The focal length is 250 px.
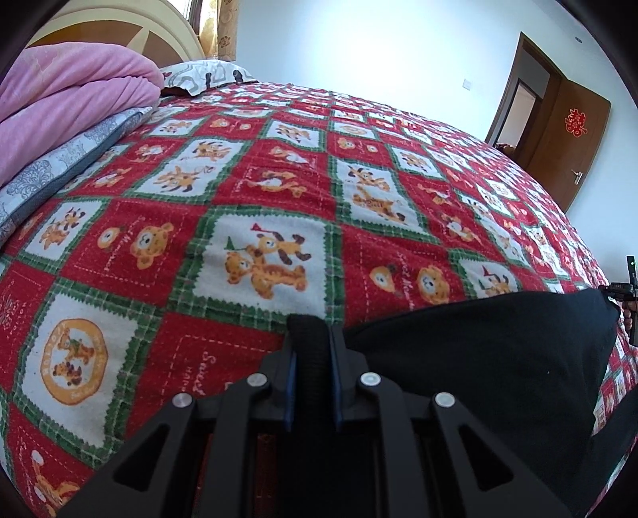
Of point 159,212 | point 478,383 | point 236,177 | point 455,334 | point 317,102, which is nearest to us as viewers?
point 478,383

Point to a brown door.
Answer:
(570, 132)

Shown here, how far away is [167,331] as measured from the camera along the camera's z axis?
0.099 m

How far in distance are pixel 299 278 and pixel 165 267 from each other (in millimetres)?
79

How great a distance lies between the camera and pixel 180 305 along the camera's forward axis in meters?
0.110

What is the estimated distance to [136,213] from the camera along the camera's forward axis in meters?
0.148

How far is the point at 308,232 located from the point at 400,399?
11.7 cm

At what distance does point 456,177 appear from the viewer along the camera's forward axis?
13.61 inches

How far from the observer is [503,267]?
0.623ft

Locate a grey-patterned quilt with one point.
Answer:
(60, 171)

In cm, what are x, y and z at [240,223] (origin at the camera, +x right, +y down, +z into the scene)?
(-4.7, -3.2, 15.6)

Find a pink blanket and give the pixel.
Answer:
(75, 95)

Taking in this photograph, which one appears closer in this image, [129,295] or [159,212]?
[129,295]

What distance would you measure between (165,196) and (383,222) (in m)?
0.182

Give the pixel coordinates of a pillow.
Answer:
[203,75]

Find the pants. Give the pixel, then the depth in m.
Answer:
(486, 351), 0.115 m

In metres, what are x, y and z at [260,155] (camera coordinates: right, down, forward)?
(-0.056, -0.128, 0.243)

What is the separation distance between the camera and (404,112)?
2.998 feet

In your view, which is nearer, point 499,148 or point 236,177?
point 236,177

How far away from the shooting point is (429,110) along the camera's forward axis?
167.1 centimetres

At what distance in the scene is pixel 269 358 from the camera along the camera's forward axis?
89 mm

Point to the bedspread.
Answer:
(247, 191)

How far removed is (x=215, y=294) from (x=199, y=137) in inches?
10.40
